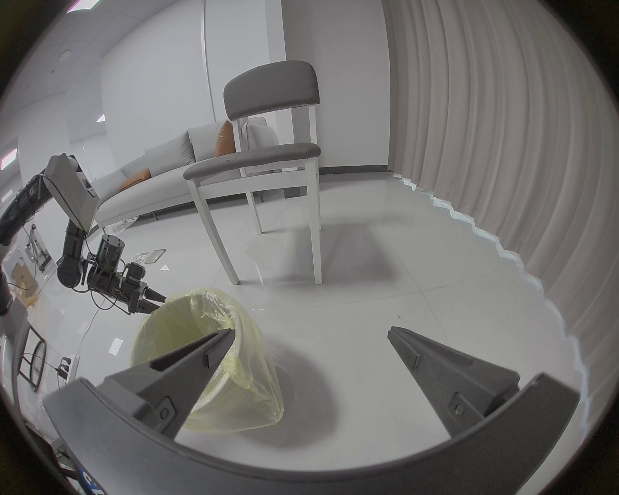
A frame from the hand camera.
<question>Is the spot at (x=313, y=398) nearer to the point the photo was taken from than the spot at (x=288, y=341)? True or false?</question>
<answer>true</answer>
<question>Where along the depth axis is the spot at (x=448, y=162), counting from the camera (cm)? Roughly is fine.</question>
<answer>94</answer>
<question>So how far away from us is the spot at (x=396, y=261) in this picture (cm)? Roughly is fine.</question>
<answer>65</answer>
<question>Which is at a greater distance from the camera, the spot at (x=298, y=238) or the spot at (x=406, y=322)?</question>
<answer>spot at (x=298, y=238)</answer>
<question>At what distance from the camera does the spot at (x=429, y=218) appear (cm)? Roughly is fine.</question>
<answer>94</answer>
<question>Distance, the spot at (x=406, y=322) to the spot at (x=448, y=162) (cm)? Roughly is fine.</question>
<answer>124</answer>
